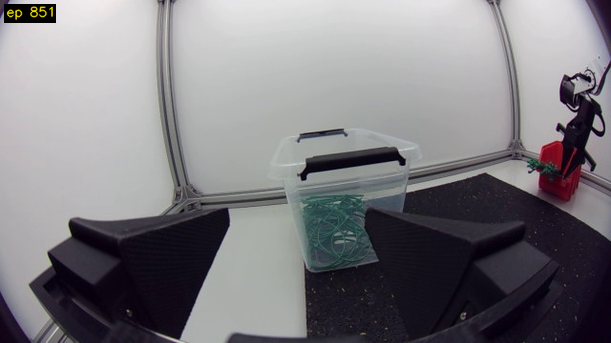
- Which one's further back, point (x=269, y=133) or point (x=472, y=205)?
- Point (x=269, y=133)
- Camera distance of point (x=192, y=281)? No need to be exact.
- ~64 mm
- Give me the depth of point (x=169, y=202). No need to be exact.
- ~560 mm
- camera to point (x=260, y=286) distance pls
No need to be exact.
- ~279 mm
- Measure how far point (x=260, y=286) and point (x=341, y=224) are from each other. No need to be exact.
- ~156 mm
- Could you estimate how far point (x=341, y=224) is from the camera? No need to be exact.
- ~259 mm
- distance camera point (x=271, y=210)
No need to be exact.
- ~554 mm
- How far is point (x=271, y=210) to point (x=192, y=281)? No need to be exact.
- ~500 mm
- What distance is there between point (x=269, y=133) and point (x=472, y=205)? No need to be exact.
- ~564 mm
